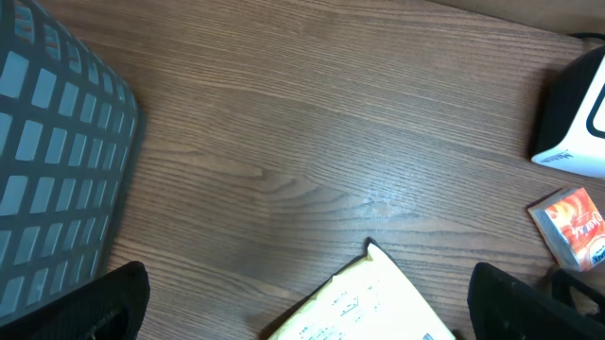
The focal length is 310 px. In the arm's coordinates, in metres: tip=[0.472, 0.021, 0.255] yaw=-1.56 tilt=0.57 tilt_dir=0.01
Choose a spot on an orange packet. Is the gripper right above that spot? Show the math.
Orange packet: at (568, 217)
Spot straight below the gripper: (302, 224)
Error right in the picture ≈ 0.279 m
Error up in the picture ≈ 0.012 m
Picture right, in the arm's axes = (cos(yaw), sin(yaw)) = (cos(-1.56), sin(-1.56)) = (0.011, -1.000)
Picture up, in the arm's axes = (-sin(yaw), cos(yaw)) = (1.000, 0.011)
Move = error right × picture right + error up × picture up = 0.279 × (0.011, -1.000) + 0.012 × (1.000, 0.011) = (0.015, -0.279) m
New position = tip + move = (0.472, 0.021) + (0.015, -0.279) = (0.487, -0.258) m
Length of the move = √(0.015² + (-0.279)²) = 0.279 m
Lined up (within 0.02 m)? 0.279 ≥ 0.02, so no
